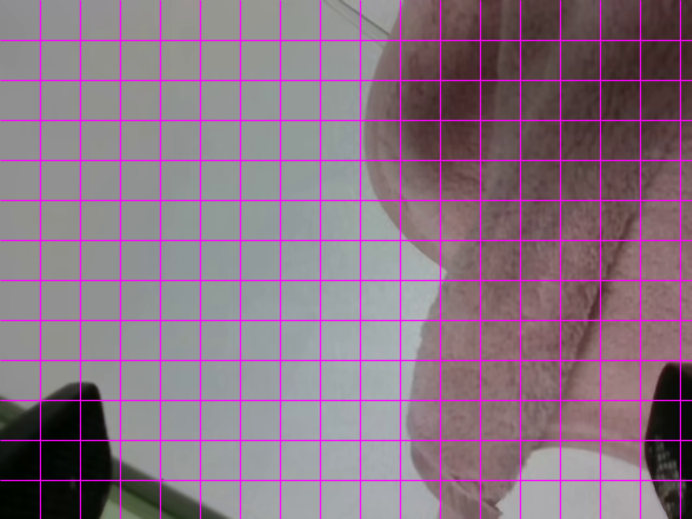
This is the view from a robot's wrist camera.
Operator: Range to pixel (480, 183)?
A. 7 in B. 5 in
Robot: A
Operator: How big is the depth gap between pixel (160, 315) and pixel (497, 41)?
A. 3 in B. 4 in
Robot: B
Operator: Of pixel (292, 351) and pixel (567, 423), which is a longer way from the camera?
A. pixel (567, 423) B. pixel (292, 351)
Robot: B
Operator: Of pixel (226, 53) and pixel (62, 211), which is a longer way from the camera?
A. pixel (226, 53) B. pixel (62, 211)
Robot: B
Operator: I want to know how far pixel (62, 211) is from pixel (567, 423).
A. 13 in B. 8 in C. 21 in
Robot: B
